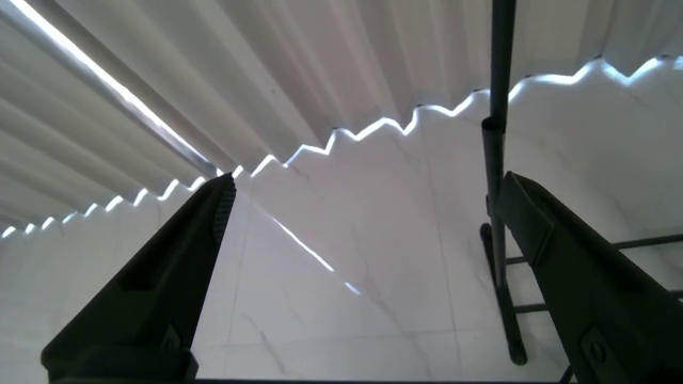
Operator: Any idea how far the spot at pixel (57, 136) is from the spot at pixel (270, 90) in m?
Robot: Roughly 0.87m
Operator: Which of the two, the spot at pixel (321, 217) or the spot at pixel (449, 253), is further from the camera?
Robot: The spot at pixel (321, 217)
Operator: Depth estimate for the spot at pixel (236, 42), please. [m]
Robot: Roughly 1.00m
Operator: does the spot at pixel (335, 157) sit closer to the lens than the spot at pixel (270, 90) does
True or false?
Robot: False
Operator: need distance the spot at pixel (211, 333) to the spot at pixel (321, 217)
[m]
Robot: Roughly 0.57m
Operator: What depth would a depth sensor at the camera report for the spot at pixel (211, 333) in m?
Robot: Roughly 1.23m
